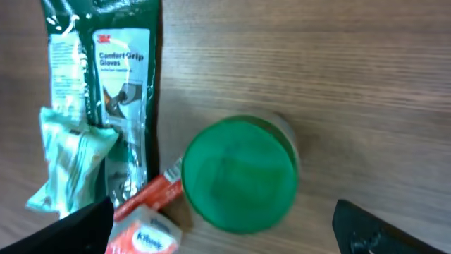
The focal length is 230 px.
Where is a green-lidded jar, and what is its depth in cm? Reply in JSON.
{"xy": [240, 168], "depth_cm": 12.4}
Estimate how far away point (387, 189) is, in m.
0.178
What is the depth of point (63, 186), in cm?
21.6
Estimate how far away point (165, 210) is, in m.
0.248
